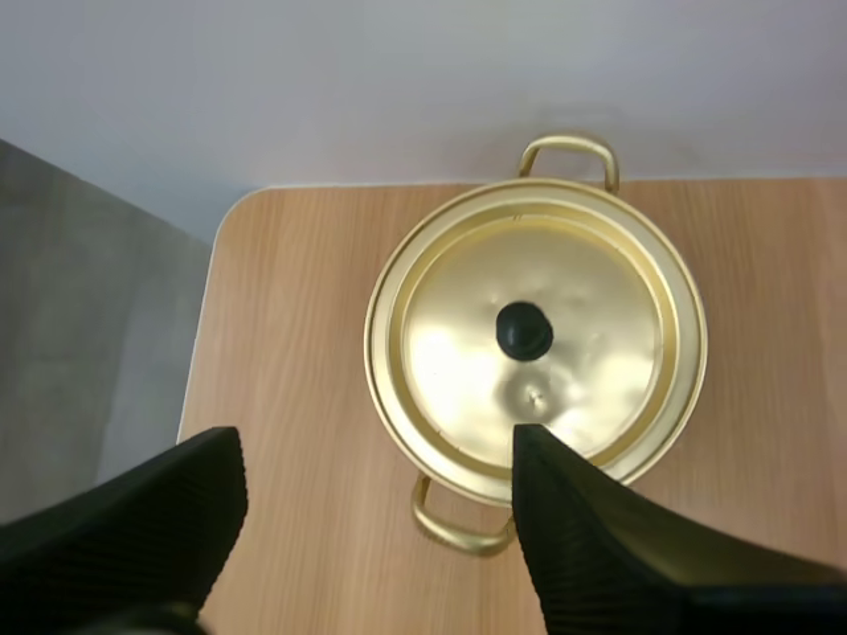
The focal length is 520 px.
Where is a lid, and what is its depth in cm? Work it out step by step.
Pixel: (531, 347)
Endpoints: (368, 368), (700, 306)
Size in the image = √((700 - 368)² + (368 - 306)²) = 338 px
True size ≈ 16.9 cm
Depth = focal length · true size / size in the image = 520 · 16.9 / 338 = 26.0 cm
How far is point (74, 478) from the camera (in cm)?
136.7
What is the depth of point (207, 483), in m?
0.10
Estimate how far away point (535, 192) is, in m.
0.28
